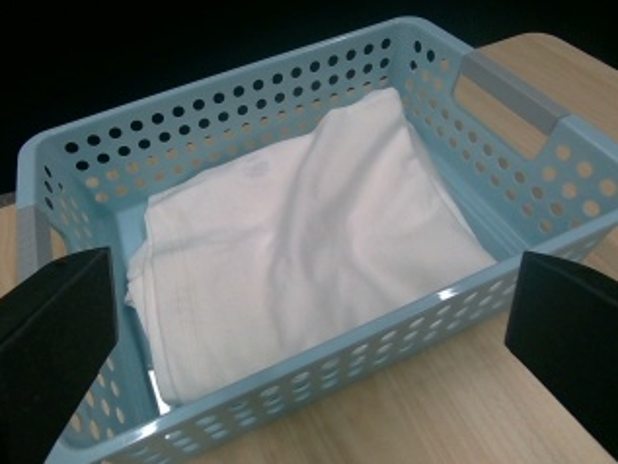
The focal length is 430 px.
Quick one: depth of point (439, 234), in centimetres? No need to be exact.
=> The depth is 28 centimetres.
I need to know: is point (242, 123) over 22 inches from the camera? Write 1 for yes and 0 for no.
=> 0
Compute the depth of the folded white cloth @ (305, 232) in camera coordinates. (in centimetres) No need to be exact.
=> Roughly 26 centimetres.
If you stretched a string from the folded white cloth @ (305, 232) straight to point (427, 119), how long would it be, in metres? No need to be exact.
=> My estimate is 0.15 metres.
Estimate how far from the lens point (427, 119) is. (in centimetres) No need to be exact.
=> 34 centimetres.
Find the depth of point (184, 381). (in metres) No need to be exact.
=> Looks like 0.22 metres.
